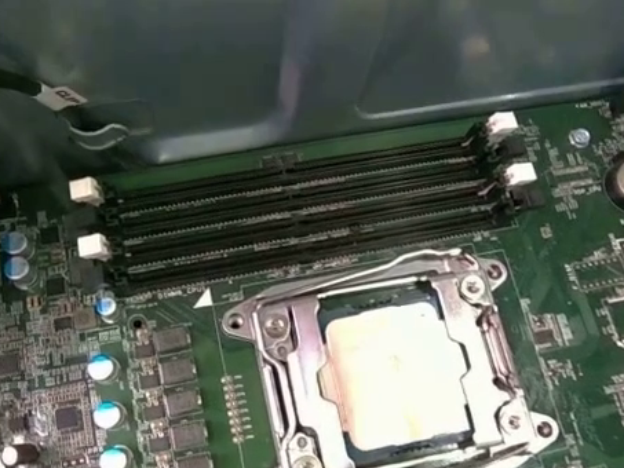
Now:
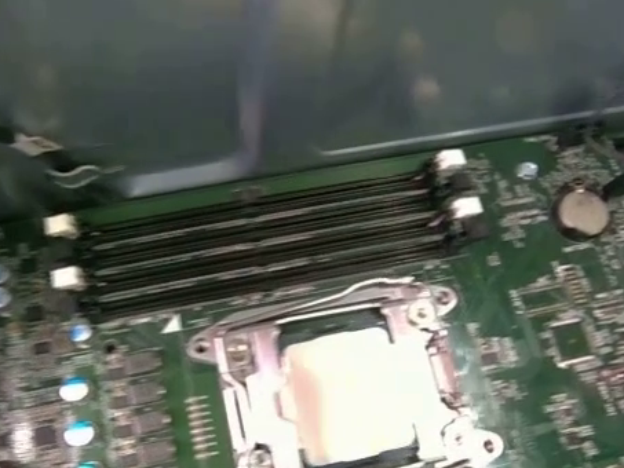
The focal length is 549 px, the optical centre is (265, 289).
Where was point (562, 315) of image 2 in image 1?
[620, 291]
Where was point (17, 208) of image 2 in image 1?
[36, 173]
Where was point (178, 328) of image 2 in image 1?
[211, 302]
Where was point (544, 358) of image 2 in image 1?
[602, 336]
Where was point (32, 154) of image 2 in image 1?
[55, 109]
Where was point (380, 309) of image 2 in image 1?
[428, 282]
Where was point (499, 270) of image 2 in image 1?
[551, 243]
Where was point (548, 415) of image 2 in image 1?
[608, 396]
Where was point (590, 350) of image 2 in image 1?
out of view
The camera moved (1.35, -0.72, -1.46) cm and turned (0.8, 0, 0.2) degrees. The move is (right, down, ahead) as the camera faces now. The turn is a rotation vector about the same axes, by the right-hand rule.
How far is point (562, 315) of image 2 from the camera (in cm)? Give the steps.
Match in image 1: (620, 291)
Lens distortion: small
With the camera's turn undone = (620, 291) rotated by (-0.8, 0, -0.2) degrees = (620, 297)
Shift in x = 620 - 562 = 58 px
Pixels from centre = 620 - 265 = 355 px
Depth = (focal length · move right - pixels from centre · move ahead) / shift = (549 · 1.35 - 355 · (-1.46)) / 58 = (741.15 - (-518.3)) / 58 = 1259.45 / 58 = 21.7 cm
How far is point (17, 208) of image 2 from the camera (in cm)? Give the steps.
Match in image 1: (36, 173)
Lens distortion: small
With the camera's turn undone = (36, 173) rotated by (-0.8, 0, -0.2) degrees = (36, 182)
Shift in y = 182 - 208 = -26 px
Pixels from centre = 182 - 289 = -107 px
Depth = (focal length · move down - pixels from centre · move ahead) / shift = (549 · (-0.72) - (-107) · (-1.46)) / (-26) = (-395.28 - 156.22) / (-26) = -551.5 / (-26) = 21.2 cm
